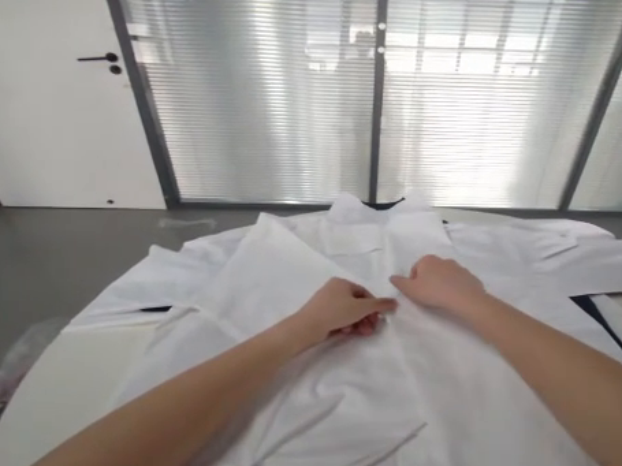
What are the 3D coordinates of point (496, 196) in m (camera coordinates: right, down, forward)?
(1.173, -0.301, 2.599)

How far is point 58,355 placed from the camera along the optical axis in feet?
1.555

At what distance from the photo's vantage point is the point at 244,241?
2.114ft

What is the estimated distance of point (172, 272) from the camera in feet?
1.982

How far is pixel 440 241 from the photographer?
2.070ft

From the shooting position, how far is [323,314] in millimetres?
422

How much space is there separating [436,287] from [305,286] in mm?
180

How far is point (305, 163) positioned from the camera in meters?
4.815

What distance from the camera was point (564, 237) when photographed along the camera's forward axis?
61.4cm

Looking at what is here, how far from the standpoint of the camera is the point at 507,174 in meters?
2.798

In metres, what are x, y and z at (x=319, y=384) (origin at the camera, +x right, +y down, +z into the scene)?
(0.009, 0.181, 0.400)

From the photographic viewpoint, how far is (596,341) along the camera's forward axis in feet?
1.405

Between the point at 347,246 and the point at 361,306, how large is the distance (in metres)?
0.185

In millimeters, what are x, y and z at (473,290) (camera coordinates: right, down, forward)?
(160, 75, 408)
